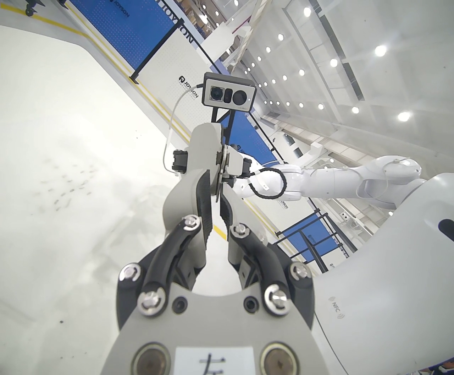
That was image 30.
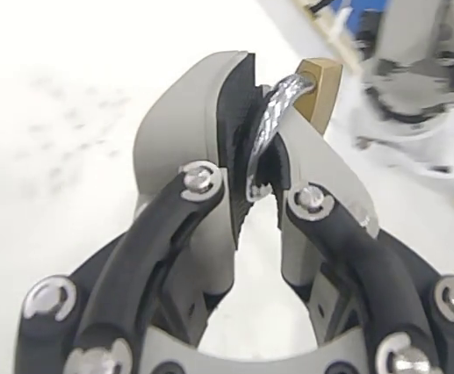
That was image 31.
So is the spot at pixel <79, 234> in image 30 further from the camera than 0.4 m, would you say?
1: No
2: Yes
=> 1
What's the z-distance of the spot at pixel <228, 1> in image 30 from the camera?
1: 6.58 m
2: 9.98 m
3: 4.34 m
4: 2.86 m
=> 1
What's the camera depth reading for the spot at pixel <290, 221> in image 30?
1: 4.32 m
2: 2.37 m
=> 1
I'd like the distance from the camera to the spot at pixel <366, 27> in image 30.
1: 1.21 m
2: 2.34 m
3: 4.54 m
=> 3
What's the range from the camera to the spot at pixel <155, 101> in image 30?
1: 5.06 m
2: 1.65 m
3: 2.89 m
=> 3
